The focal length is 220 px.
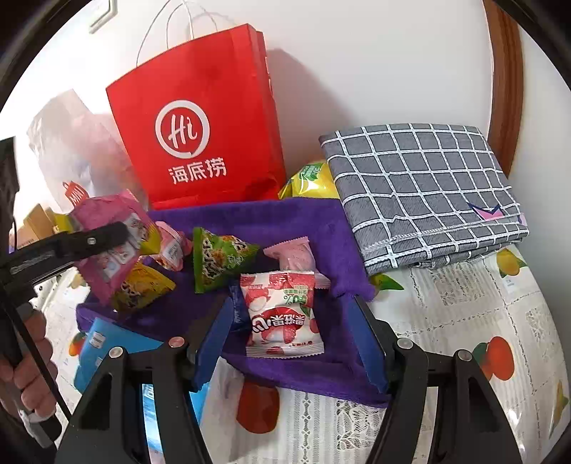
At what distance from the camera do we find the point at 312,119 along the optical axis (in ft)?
1.088

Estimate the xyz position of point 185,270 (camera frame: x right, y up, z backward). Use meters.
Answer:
(-0.134, -0.035, -0.259)

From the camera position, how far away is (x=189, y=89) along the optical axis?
19.6 cm

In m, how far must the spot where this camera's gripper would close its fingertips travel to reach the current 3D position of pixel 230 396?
0.092

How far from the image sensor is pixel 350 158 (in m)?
0.286

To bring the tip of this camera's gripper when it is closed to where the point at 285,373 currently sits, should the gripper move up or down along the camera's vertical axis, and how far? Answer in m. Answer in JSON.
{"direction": "down", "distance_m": 0.056}

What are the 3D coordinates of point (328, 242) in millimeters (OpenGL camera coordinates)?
(42, 1, -238)

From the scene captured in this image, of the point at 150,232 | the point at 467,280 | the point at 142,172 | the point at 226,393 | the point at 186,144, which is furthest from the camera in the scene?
the point at 142,172

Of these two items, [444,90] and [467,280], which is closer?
[467,280]

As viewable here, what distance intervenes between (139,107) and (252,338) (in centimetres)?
31.4

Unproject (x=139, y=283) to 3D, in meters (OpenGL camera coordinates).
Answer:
(-0.168, -0.045, -0.201)

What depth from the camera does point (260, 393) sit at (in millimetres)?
151

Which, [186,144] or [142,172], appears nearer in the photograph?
[186,144]

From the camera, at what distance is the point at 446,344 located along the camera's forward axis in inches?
5.97

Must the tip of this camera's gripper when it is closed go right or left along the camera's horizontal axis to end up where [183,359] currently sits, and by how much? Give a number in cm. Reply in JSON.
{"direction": "left", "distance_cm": 4.0}

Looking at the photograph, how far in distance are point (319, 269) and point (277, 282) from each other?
0.209ft

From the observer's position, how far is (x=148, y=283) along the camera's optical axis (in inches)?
8.39

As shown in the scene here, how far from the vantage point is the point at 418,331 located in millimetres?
170

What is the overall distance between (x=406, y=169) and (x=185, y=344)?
12.79 inches

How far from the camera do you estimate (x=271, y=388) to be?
0.504 ft

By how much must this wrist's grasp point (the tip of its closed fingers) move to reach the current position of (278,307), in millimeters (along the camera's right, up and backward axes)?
(-10, -15, -39)

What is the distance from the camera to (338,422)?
0.413ft

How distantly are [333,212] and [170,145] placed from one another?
0.237 meters

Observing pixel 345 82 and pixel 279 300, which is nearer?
pixel 279 300

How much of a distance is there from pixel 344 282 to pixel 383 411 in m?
0.119

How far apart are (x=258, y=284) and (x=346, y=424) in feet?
0.459

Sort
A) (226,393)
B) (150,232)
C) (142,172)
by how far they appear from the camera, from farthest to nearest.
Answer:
(142,172) > (150,232) > (226,393)
